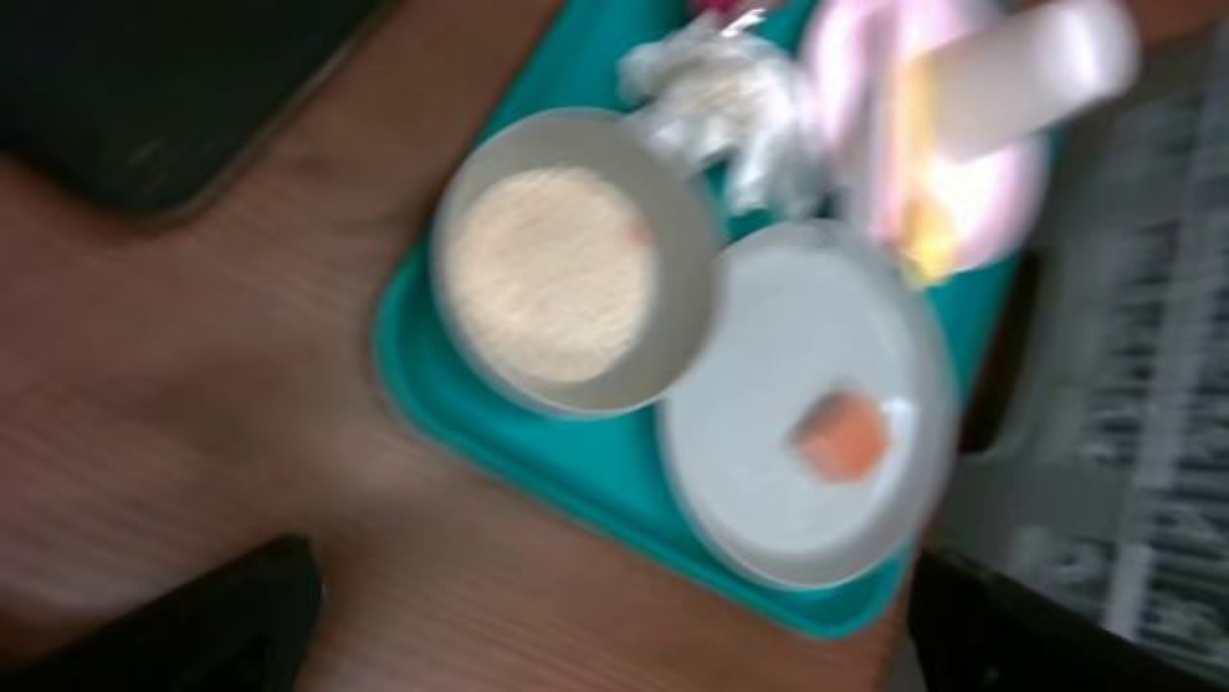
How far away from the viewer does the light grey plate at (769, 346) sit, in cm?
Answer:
32.5 centimetres.
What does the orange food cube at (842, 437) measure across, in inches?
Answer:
1.8 inches.
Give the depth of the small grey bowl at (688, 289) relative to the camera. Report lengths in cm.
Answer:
28.0 centimetres.
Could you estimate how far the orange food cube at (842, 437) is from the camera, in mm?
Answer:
315 millimetres.
